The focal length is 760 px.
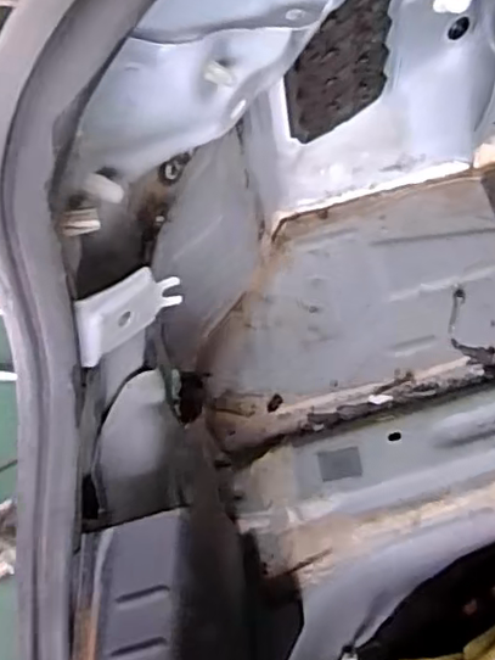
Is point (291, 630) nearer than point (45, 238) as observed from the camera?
No

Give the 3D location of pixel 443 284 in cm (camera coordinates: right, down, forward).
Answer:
(18.4, -4.3, 69.9)

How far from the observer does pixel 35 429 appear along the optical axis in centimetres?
37.7

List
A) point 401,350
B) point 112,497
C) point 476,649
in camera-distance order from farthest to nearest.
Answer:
point 401,350, point 476,649, point 112,497

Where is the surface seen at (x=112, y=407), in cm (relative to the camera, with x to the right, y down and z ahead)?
(-7.8, 4.5, 45.1)

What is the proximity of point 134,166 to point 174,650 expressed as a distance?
9.52 inches

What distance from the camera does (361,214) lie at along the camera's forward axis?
733 millimetres

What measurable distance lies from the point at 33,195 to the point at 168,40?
0.094 m

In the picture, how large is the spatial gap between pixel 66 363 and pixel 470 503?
1.413ft

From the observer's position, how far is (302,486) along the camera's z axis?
25.36 inches

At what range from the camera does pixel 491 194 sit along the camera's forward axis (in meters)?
0.718

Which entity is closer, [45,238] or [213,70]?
[45,238]

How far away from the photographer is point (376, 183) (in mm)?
732

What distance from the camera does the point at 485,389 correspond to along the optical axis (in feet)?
2.149

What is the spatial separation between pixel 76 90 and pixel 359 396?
49.6 centimetres

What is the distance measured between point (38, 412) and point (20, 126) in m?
0.177

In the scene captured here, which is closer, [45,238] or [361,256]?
[45,238]

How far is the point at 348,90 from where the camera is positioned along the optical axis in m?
0.629

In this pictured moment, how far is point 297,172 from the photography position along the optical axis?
0.716 metres

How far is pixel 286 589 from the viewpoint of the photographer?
633 mm

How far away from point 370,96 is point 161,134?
371 mm

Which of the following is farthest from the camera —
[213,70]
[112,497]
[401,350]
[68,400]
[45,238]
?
[401,350]

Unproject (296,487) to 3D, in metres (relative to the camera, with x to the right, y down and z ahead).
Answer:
(0.042, 0.133, 0.644)
